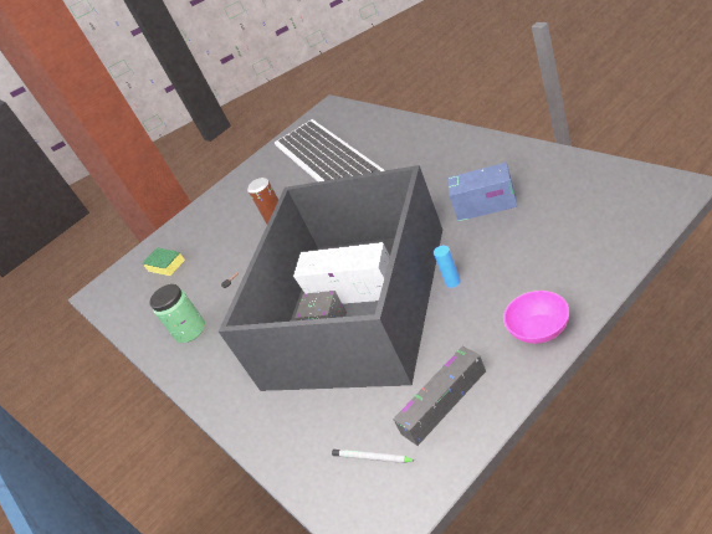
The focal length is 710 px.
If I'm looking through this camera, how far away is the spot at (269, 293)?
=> Looks like 137 centimeters.
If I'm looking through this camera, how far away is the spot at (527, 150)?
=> Looks like 157 centimeters.
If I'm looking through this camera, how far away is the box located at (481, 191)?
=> Looks like 142 centimeters.
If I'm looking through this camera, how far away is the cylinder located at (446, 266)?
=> Looks like 131 centimeters.
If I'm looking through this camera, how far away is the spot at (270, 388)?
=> Looks like 131 centimeters.
